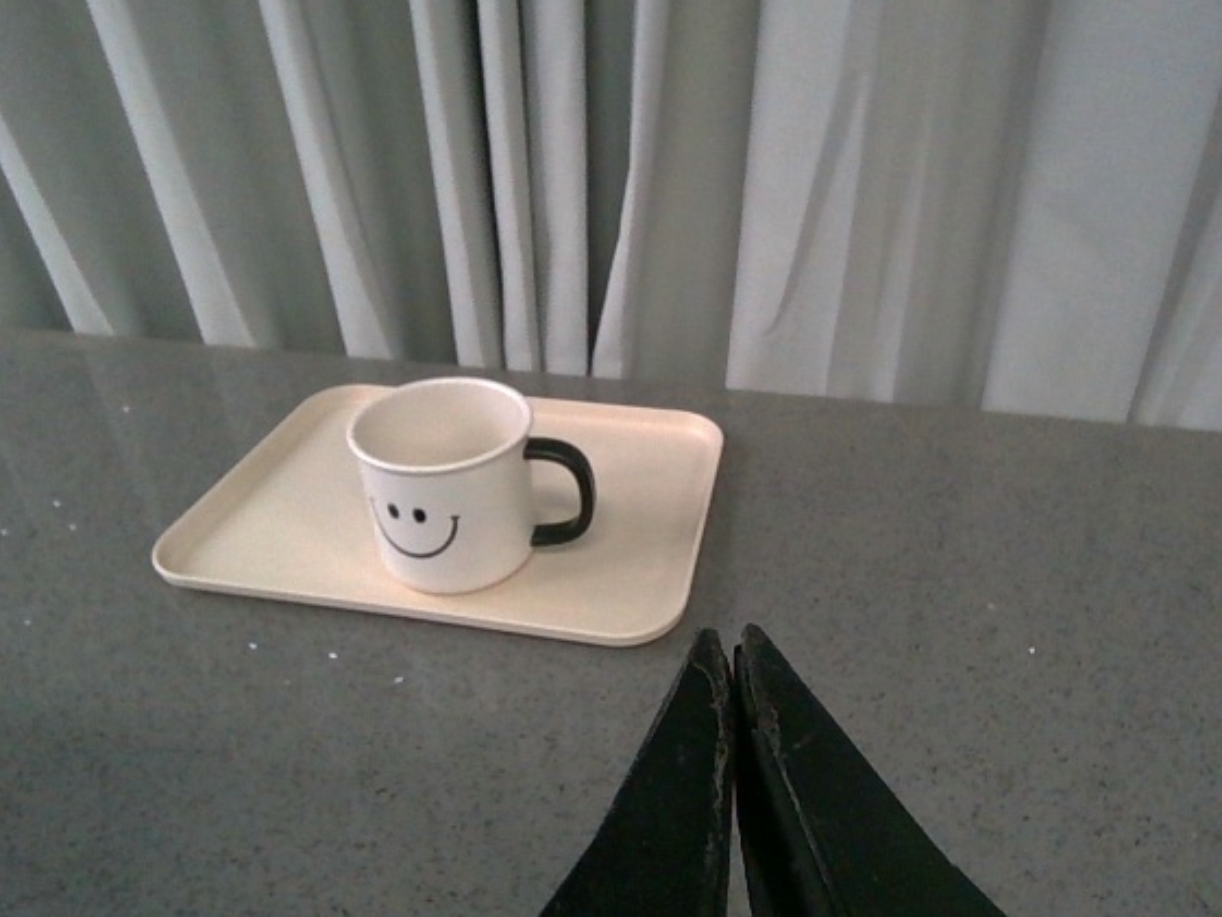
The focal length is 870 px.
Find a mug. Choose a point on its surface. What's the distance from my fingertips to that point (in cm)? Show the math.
Where the fingertips would meet: at (728, 653), depth ~ 10.0 cm
Mug: at (454, 515), depth ~ 42.6 cm
Ahead = object depth - fingertip depth = 42.6 - 10.0 = 32.6 cm
Right of the fingertips ~ -10.9 cm
Down from the fingertips ~ 0.5 cm
Distance = sqrt(ahead**2 + right**2 + down**2) = sqrt(32.6**2 + (-10.9)**2 + 0.5**2) = 34.4 cm
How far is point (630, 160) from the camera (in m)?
0.588
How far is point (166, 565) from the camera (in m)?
0.483
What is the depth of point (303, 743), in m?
0.387
